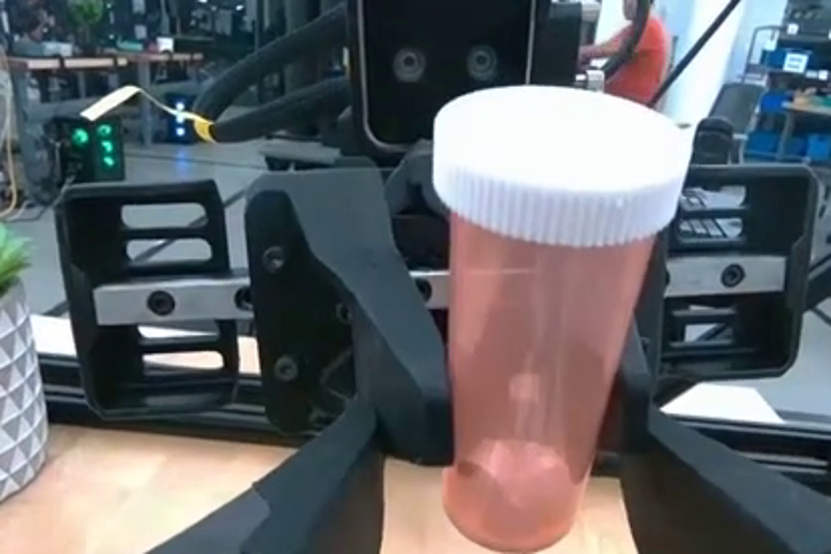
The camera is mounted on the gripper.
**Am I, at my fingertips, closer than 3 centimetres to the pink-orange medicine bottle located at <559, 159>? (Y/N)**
N

